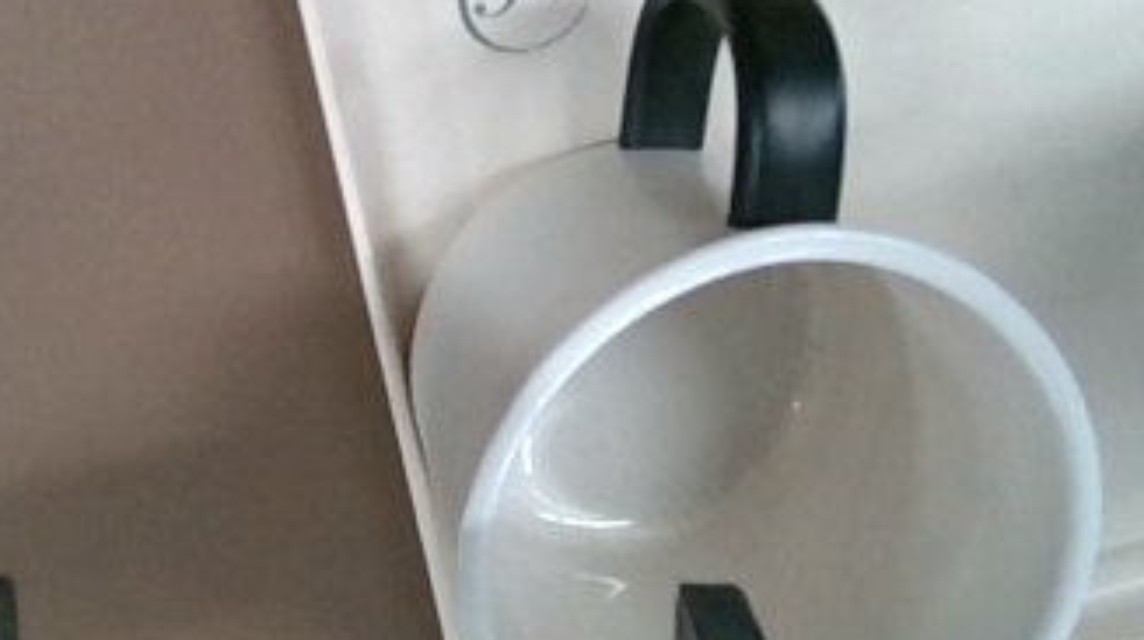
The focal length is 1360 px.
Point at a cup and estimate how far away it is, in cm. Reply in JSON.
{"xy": [676, 379], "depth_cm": 27.6}
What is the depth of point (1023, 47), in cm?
27.1
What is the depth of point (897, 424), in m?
0.247
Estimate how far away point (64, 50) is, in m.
0.249
